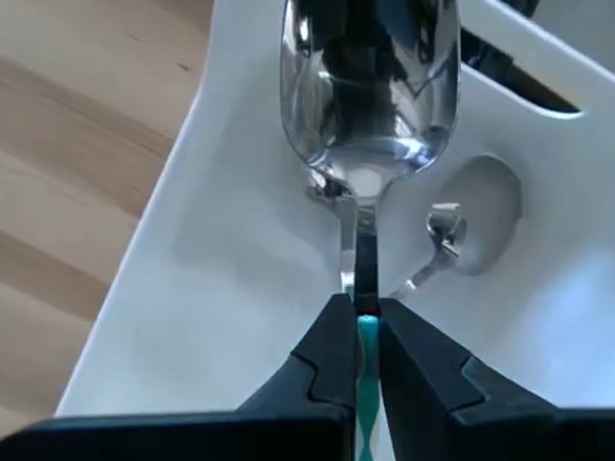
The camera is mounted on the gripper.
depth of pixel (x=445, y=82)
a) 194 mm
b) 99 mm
b)
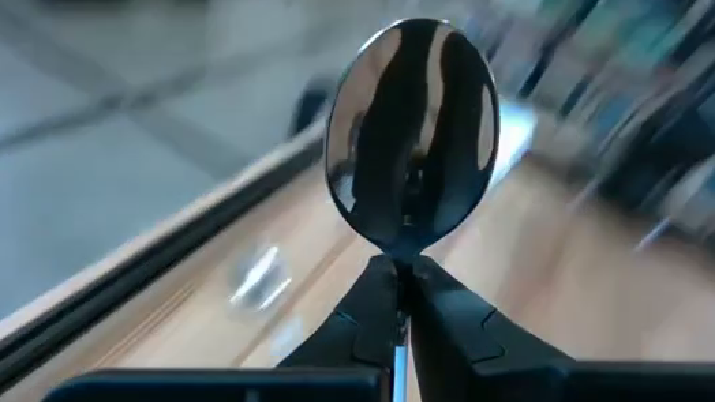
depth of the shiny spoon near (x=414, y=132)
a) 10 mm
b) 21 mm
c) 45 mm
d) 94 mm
d)
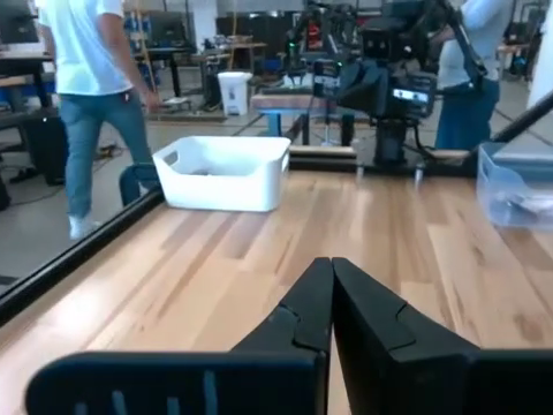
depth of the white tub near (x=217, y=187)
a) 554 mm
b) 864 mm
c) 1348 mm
a)
